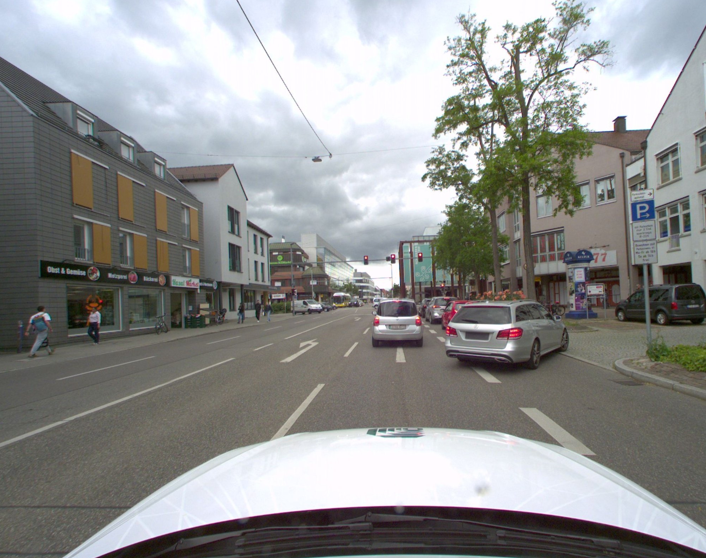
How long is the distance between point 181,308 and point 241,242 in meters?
9.99

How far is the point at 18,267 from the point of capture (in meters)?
14.9

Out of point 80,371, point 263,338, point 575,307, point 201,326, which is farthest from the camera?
point 201,326

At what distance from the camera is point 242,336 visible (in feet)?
54.7

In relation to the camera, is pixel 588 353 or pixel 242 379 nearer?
pixel 242 379

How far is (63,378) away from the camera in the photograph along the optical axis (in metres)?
8.22

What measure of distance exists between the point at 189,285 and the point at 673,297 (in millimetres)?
26930

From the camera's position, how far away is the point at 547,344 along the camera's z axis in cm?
779

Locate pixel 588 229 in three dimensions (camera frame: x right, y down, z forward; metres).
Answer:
(20.03, -4.17, 27.25)

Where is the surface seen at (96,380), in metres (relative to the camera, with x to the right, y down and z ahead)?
(-5.14, 2.06, 7.52)

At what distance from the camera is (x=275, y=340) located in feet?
44.2

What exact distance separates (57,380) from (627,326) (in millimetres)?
20006

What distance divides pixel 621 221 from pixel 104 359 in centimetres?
3277

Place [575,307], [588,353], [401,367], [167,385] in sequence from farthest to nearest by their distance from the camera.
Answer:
[575,307] > [588,353] > [401,367] > [167,385]

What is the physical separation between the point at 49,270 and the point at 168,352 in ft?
23.7

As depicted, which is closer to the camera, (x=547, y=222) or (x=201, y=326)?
(x=201, y=326)

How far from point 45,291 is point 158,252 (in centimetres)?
694

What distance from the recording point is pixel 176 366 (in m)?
8.75

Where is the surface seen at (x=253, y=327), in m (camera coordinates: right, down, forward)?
(-6.37, 3.21, 23.27)

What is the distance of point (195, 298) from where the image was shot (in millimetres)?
25068

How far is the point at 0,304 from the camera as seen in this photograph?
1488 centimetres

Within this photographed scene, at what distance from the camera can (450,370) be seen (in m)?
7.04
